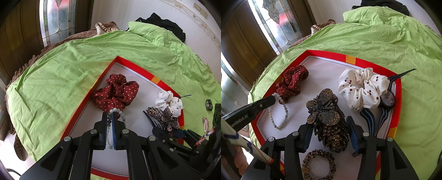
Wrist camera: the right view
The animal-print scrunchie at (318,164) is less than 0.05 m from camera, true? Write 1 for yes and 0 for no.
0

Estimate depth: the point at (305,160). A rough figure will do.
0.10 m.

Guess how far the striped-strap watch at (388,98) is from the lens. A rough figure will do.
0.13 m.

